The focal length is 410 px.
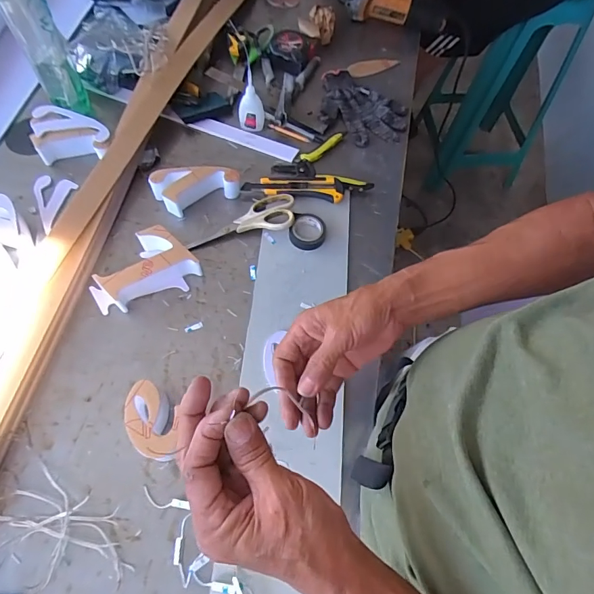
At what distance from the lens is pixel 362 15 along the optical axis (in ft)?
2.985

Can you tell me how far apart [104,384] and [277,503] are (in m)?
0.392

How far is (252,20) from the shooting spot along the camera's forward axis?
2.945ft

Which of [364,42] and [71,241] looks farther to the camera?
[364,42]

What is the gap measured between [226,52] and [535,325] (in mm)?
836

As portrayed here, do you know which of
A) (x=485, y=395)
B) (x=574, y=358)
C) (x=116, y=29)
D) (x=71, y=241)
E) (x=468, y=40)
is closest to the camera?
(x=574, y=358)

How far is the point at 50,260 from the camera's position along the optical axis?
1.928 feet

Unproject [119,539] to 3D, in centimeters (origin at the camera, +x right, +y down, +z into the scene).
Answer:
(-20.1, 27.4, 46.8)

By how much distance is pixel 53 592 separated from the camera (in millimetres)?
443

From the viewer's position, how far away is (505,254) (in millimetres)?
388

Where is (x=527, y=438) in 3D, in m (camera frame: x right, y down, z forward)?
(0.152, 0.093, 0.273)

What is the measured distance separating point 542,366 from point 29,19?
31.23 inches

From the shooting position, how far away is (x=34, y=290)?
571 mm

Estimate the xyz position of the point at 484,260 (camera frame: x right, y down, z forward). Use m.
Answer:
(0.175, -0.034, 0.387)

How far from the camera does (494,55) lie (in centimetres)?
134.3

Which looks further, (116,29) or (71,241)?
(116,29)

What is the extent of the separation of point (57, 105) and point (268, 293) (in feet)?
1.655

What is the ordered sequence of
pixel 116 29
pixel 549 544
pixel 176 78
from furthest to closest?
1. pixel 116 29
2. pixel 176 78
3. pixel 549 544

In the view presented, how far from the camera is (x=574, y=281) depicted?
39.7 centimetres

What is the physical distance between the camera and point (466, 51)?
49.49 inches

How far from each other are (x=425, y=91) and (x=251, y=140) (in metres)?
1.231

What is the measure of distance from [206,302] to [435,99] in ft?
5.076

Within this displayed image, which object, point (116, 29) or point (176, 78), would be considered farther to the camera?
point (116, 29)
